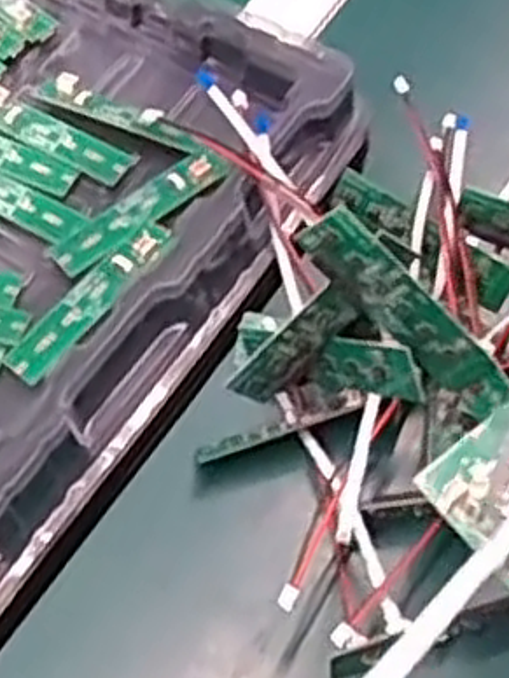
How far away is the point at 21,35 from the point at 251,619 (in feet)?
0.913

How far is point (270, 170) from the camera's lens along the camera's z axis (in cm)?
43.6

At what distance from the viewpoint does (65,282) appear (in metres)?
0.443

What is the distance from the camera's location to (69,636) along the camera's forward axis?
0.953 metres

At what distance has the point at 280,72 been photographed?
1.561 ft

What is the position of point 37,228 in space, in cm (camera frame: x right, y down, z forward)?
(-9.1, -4.6, 45.8)

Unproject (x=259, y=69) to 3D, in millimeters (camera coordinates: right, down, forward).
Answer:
(3, -119, 483)

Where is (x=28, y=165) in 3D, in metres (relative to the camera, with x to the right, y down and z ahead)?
(-0.098, -0.076, 0.473)

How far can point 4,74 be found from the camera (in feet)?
1.634

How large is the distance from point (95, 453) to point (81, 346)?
39 millimetres

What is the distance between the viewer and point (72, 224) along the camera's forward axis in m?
0.456

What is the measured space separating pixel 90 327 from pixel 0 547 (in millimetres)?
89

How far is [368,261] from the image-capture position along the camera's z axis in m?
0.383

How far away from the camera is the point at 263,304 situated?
0.460 m

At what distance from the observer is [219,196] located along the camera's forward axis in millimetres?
438
